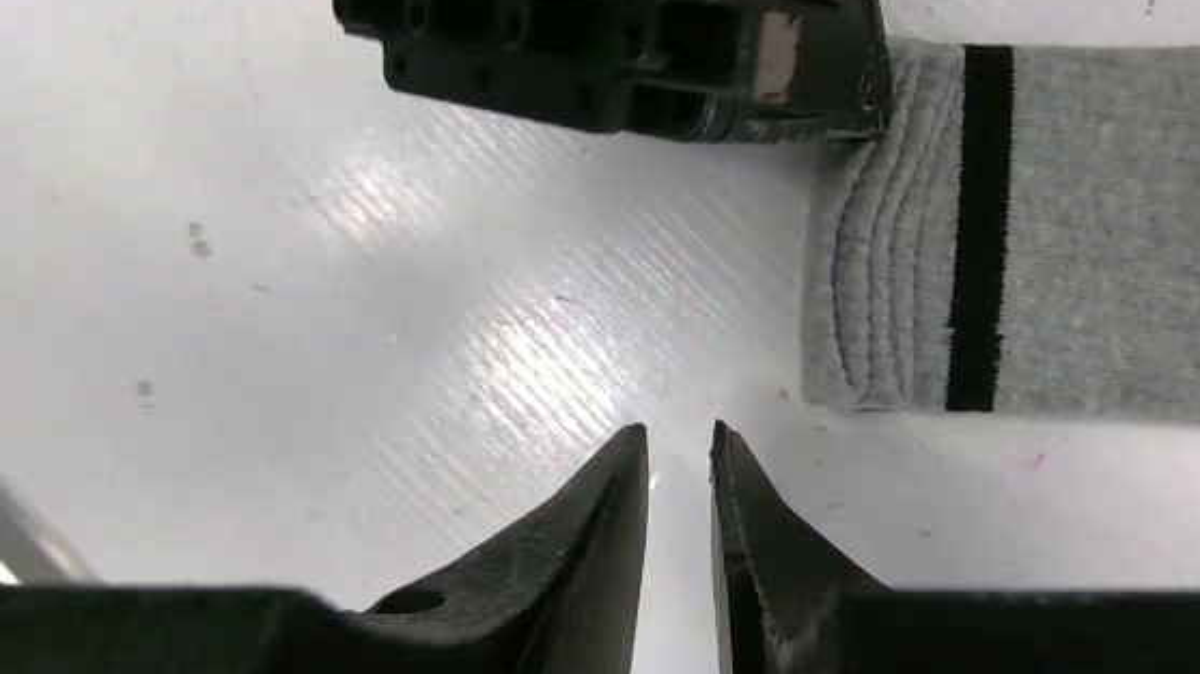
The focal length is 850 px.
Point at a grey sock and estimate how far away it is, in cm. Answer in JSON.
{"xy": [1147, 222], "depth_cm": 18.2}
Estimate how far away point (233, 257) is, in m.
0.209
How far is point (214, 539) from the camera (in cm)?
21.1
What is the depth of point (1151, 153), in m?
0.182
